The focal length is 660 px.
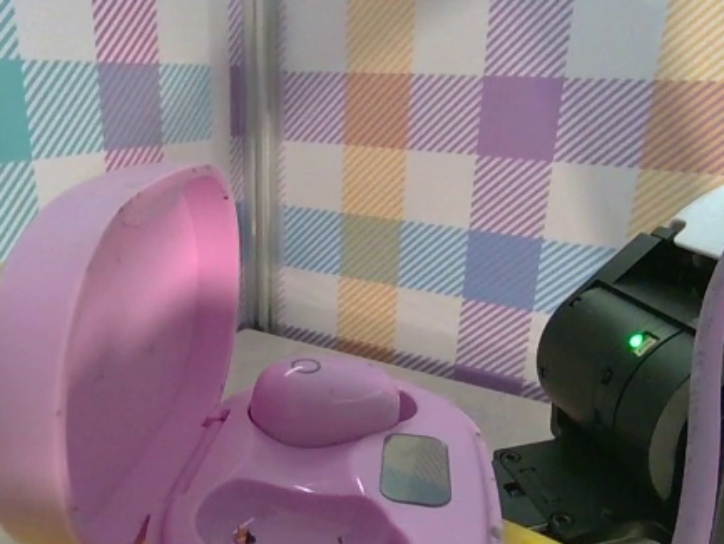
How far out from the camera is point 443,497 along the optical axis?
74 millimetres

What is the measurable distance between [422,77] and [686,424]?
0.67 metres

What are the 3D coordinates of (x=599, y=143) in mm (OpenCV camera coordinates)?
(252, -136, 726)

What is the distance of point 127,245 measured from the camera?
0.257 ft

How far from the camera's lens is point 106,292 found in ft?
0.24

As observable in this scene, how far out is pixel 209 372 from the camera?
10.2cm

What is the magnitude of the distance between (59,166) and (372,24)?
40.4 centimetres

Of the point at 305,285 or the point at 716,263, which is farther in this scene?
the point at 305,285

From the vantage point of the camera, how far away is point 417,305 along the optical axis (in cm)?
86.7

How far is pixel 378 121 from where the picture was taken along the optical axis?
0.83 meters

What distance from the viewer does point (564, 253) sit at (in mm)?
768

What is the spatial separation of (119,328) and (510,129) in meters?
0.73

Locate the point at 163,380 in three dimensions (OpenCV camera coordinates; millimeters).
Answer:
(-29, 16, 94)

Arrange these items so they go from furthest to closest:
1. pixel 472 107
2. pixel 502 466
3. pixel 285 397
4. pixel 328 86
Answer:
pixel 328 86 → pixel 472 107 → pixel 502 466 → pixel 285 397

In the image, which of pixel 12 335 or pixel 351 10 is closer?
pixel 12 335

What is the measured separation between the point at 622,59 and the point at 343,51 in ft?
1.06

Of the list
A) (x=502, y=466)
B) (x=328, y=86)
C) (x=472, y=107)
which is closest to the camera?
(x=502, y=466)

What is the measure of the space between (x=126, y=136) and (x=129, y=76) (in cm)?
6.3

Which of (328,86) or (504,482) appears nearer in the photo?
(504,482)

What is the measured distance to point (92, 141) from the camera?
0.67 metres

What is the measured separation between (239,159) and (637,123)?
19.25 inches

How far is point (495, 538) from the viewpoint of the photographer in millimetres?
71

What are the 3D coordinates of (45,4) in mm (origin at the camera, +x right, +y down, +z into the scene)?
(-289, -245, 597)
